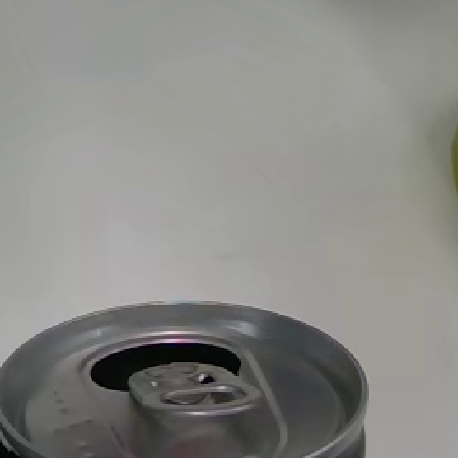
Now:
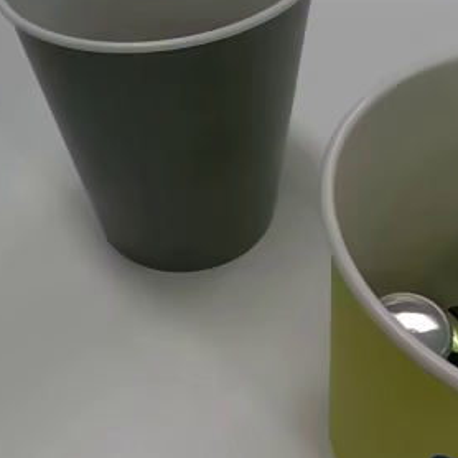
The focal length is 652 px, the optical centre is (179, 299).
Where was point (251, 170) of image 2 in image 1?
out of view
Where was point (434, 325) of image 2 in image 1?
out of view
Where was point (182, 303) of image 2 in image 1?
out of view
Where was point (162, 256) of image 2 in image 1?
out of view
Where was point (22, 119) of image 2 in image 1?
out of view
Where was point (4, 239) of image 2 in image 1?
out of view
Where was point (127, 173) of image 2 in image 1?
out of view
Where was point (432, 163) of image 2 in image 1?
out of view
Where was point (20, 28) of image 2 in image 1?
out of view
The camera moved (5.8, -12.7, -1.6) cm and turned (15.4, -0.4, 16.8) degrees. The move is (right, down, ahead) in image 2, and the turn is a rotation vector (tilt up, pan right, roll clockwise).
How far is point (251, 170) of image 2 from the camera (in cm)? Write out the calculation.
Same point in image 1: out of view, so can't triangulate
Estimated depth ≈ 45.4 cm
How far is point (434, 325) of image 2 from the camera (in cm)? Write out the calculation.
Same point in image 1: out of view, so can't triangulate
Estimated depth ≈ 35.2 cm
